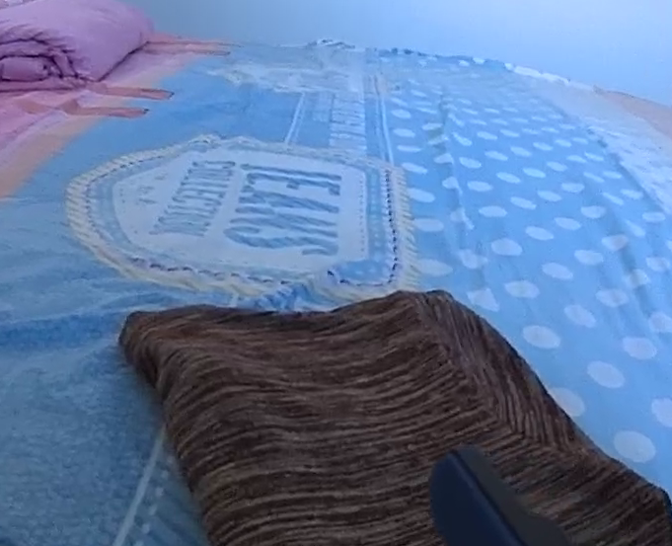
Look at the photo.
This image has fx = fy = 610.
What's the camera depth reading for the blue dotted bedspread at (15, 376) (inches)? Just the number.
11.0

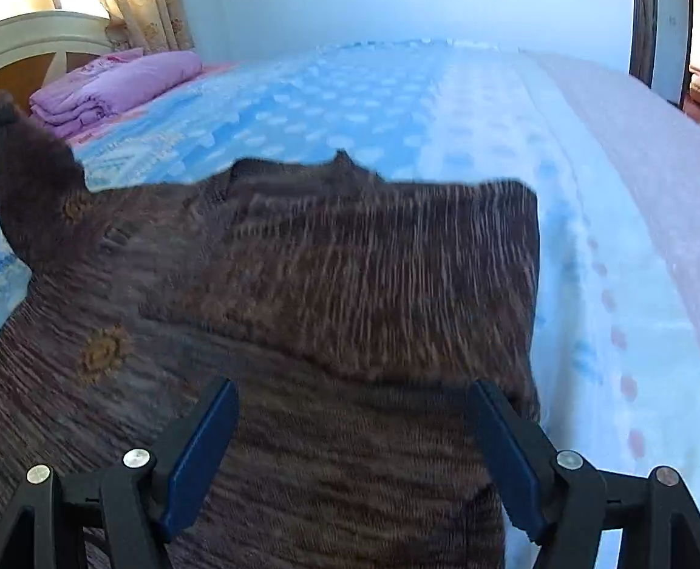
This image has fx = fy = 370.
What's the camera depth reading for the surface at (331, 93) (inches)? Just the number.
21.3

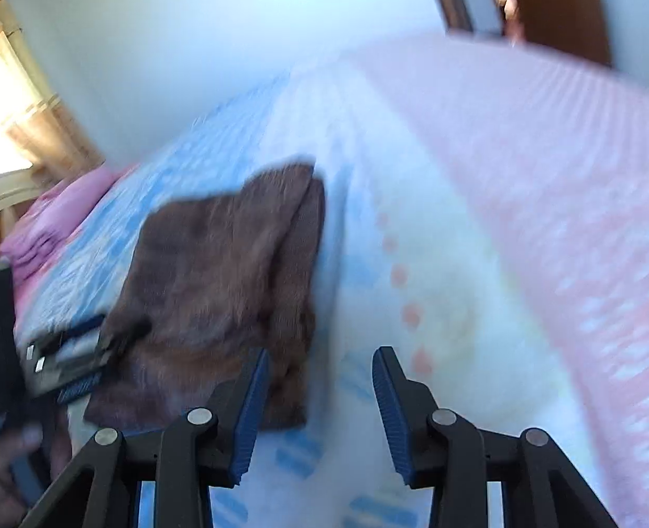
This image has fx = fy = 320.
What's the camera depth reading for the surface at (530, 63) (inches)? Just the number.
15.5

